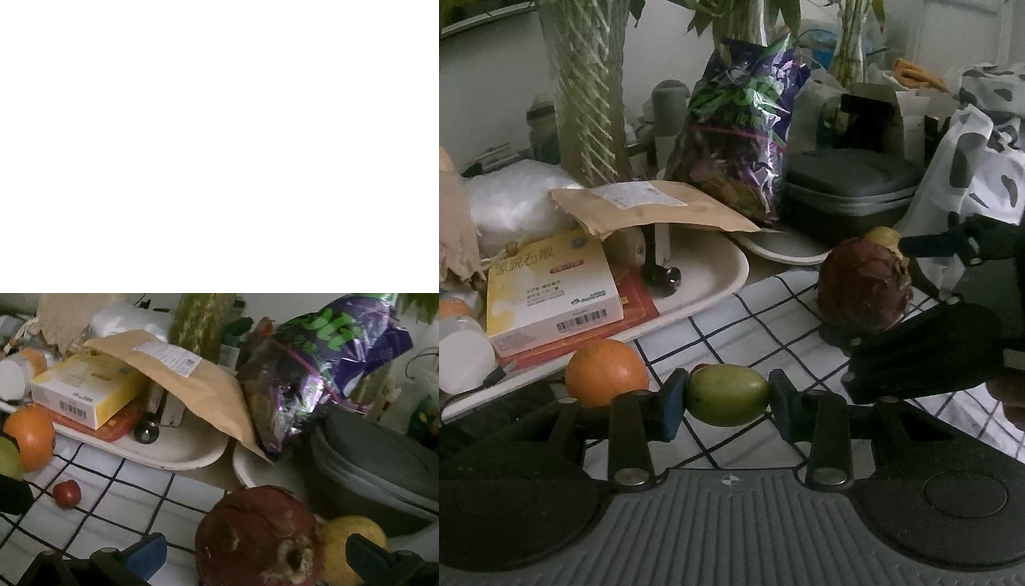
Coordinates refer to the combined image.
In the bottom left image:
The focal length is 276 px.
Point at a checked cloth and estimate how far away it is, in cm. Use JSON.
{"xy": [88, 518], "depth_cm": 16.8}
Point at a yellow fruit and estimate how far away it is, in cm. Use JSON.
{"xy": [337, 549], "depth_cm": 17.6}
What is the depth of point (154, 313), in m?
0.353
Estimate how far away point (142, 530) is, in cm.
18.0
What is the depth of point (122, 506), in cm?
18.8
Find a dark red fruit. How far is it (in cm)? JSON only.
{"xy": [259, 548], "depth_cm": 12.5}
